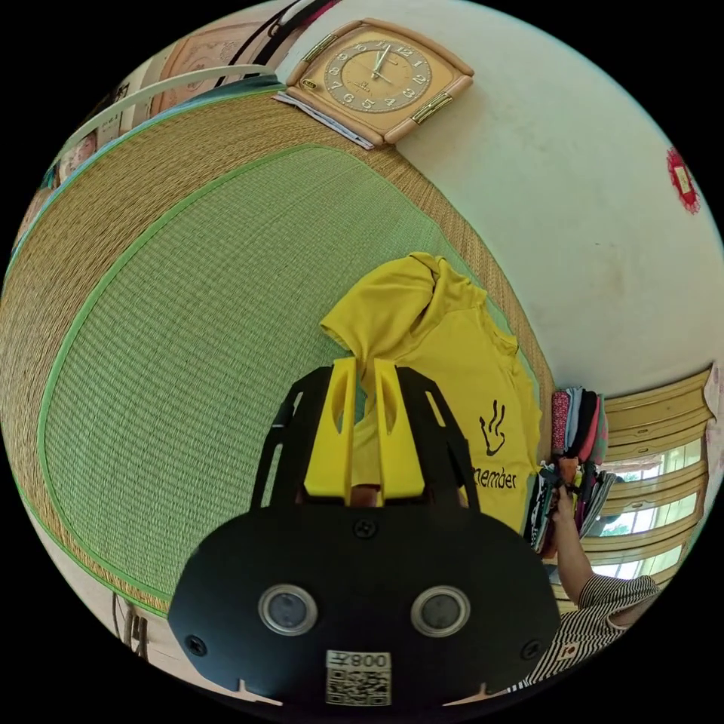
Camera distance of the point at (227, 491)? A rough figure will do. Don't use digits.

one hundred seventy millimetres

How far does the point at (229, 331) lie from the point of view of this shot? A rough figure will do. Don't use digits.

two hundred two millimetres

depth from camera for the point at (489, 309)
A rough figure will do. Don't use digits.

five hundred ninety-six millimetres

